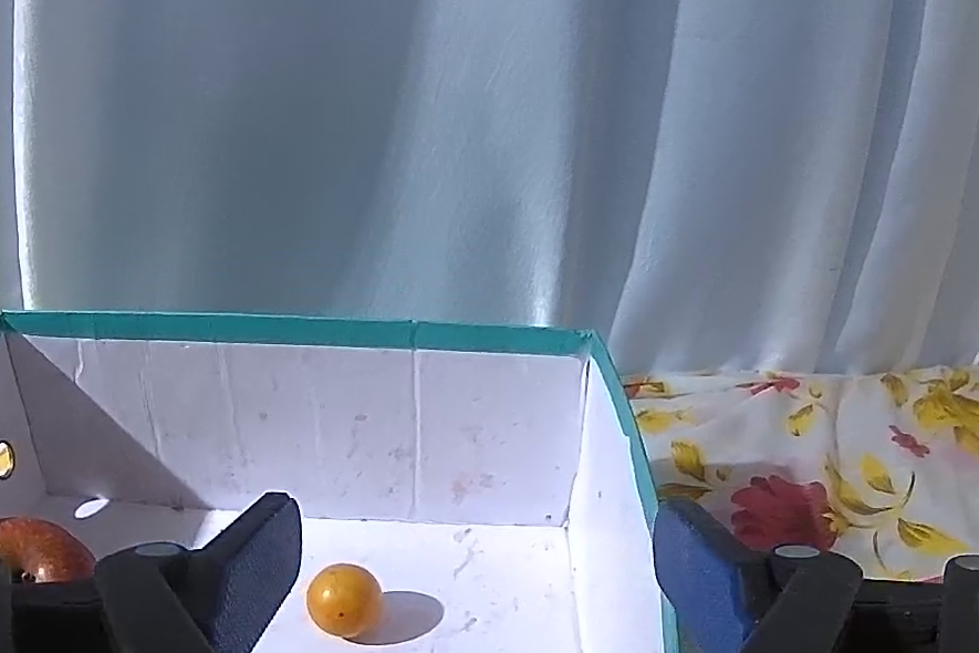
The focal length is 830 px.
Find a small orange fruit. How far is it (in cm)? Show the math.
Pixel: (343, 598)
Edges: (306, 600), (382, 600)
Apparent span = 382 - 306 = 76 px
Actual span ~ 3.0 cm
Distance = focal length * actual span / apparent span = 830 * 3.0 / 76 = 32.8 cm
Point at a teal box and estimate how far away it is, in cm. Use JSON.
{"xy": [472, 463], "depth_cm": 37.7}
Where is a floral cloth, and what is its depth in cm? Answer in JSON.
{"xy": [920, 467], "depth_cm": 43.0}
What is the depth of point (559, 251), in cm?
46.1
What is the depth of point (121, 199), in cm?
40.2
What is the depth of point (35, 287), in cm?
40.4
